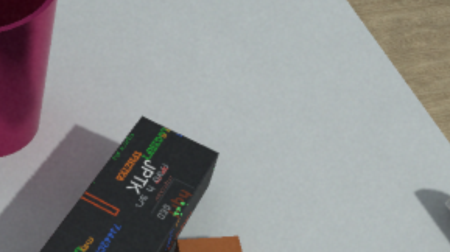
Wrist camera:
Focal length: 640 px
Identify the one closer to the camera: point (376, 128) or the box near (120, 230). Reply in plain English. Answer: That would be the box near (120, 230).
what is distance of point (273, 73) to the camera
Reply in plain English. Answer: Roughly 0.465 metres from the viewpoint.
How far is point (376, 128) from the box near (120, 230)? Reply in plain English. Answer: Estimated: 0.207 metres.
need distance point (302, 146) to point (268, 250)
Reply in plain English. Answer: 0.084 metres
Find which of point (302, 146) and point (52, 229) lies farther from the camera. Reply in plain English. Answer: The more distant is point (302, 146).
